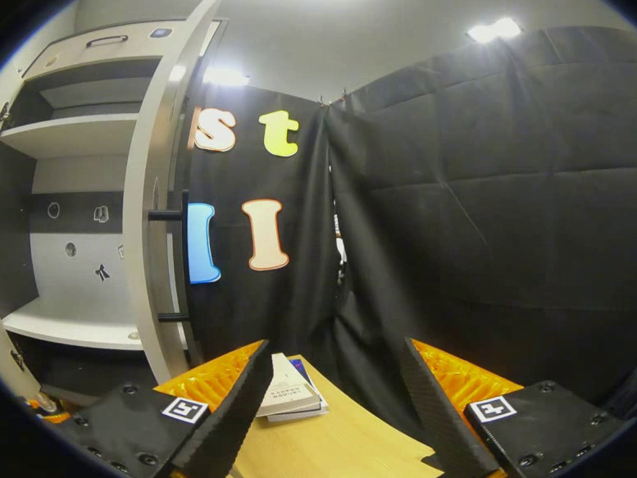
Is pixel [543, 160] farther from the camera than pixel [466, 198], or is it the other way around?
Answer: pixel [466, 198]
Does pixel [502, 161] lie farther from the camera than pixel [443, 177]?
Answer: No
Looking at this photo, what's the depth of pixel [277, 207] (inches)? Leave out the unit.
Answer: 43.6
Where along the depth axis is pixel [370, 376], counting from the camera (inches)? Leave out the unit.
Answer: 40.3
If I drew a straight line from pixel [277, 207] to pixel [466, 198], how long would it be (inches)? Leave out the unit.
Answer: 29.6
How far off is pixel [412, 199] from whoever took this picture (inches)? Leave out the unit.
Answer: 31.6
